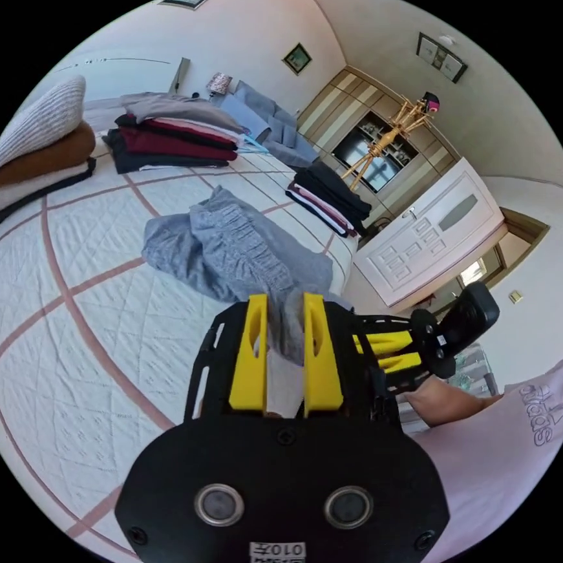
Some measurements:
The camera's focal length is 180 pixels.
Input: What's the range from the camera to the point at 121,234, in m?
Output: Roughly 0.224 meters from the viewpoint.
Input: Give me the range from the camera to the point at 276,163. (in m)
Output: 1.071 meters or so.
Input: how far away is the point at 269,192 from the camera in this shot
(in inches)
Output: Somewhere near 26.1 inches.
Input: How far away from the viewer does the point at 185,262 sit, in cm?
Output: Approximately 23.4 centimeters.
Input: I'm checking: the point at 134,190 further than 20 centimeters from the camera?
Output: yes
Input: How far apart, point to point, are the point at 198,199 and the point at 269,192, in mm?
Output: roughly 345 millimeters
